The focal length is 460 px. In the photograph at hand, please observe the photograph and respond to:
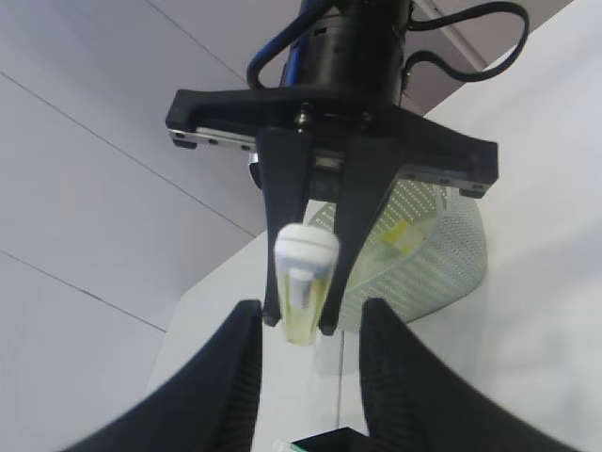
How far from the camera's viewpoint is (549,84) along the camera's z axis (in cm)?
51.7

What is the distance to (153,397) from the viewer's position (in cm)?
7.6

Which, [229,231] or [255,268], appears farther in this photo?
[229,231]

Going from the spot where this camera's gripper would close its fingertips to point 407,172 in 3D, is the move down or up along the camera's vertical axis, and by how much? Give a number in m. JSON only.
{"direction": "up", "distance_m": 0.048}

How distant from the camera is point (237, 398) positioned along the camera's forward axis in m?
0.09

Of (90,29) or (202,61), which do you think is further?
(202,61)

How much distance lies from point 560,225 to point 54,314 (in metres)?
0.87

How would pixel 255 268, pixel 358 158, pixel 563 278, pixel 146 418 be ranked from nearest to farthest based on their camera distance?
pixel 146 418 → pixel 358 158 → pixel 563 278 → pixel 255 268

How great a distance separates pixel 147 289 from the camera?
104.4 cm

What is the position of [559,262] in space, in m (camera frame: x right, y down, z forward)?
(0.215, 0.043, 0.390)

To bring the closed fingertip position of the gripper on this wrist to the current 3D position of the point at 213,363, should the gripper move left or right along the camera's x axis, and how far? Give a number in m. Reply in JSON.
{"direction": "left", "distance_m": 0.019}

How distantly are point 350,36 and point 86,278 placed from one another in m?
0.90

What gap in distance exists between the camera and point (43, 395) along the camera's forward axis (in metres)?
0.82

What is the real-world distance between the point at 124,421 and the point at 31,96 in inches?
46.92

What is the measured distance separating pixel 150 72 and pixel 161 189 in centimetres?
39.8

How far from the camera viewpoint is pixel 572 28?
53.7 centimetres

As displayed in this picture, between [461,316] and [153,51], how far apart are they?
128.8 centimetres

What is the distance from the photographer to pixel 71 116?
1113mm

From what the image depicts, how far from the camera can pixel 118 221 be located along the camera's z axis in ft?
3.52

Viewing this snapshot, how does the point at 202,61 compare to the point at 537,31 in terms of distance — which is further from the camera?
the point at 202,61

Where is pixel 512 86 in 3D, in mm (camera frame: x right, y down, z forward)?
(255, -151, 567)

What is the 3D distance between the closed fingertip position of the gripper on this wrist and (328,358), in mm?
465

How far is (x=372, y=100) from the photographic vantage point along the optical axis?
19.8 cm

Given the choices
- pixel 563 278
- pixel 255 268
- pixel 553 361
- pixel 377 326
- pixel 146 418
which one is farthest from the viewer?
pixel 255 268

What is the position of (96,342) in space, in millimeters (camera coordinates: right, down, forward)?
(-406, 260, 921)

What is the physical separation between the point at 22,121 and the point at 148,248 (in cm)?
38.5

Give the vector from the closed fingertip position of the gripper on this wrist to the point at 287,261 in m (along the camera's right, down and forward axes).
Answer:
(-0.006, -0.020, -0.010)
